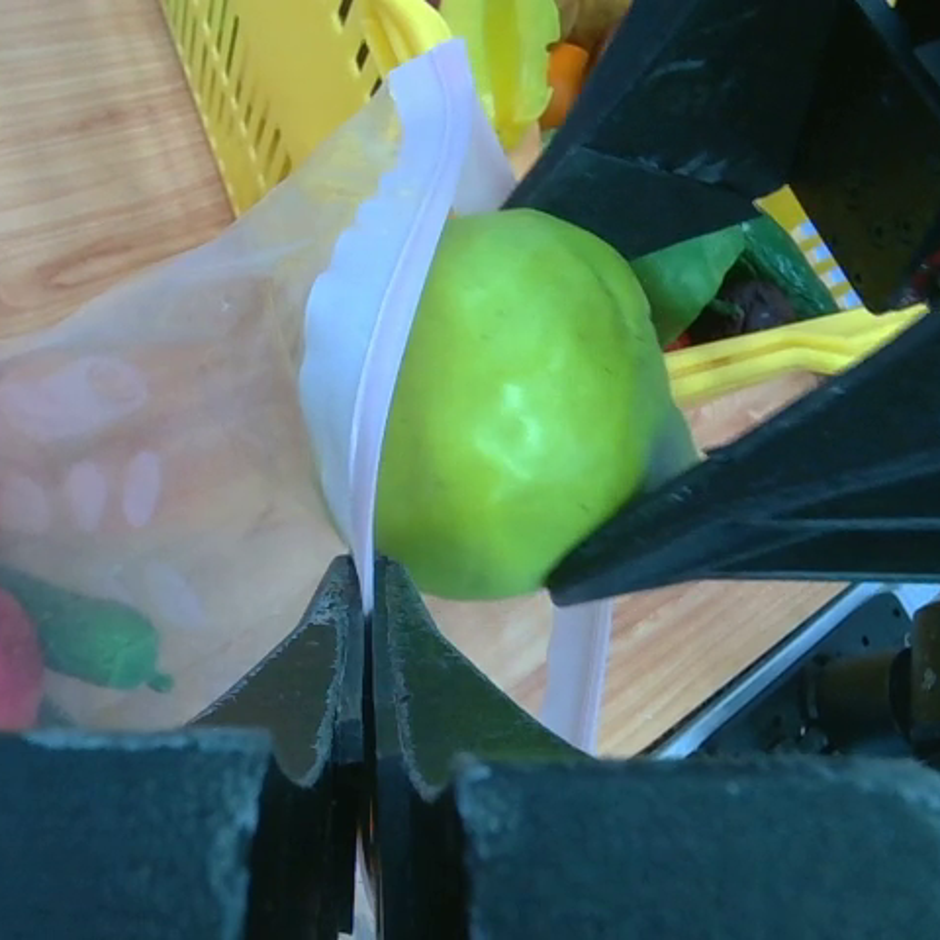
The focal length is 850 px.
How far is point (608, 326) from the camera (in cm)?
14.0
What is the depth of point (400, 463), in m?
0.141
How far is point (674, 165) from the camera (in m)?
0.166
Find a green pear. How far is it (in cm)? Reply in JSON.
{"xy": [531, 402], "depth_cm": 13.4}
